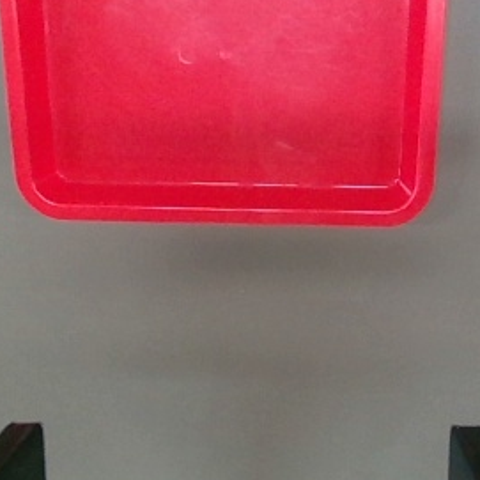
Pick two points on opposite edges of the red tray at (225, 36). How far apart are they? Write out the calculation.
True span ≈ 32.7 cm
Opposite edges: (3, 42), (441, 50)
Span in pixels = √((441 − 3)² + (50 − 42)²) = 438 px
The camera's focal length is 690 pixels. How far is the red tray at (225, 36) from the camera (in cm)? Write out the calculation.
Distance = focal length × true span / span in pixels = 690 × 32.7 / 438 = 51.5 cm
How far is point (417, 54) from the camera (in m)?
0.52
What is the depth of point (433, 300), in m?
0.60
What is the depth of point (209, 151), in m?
0.56
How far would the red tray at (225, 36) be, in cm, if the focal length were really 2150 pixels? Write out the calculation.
Distance = focal length × true span / span in pixels = 2150 × 32.7 / 438 = 160.5 cm
